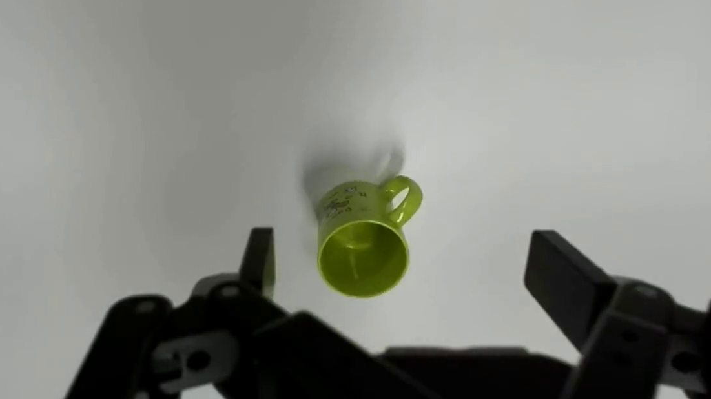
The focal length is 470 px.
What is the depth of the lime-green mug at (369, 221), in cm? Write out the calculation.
Real span ≈ 11.5 cm
Edges: (368, 181), (372, 295)
Span in the image = √((372 − 368)² + (295 − 181)²) = 114 px
Distance = focal length × real span ÷ span in the image = 470 × 11.5 ÷ 114 = 47.4 cm
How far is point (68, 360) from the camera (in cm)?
60.5
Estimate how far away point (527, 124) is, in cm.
47.9
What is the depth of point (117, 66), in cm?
45.7
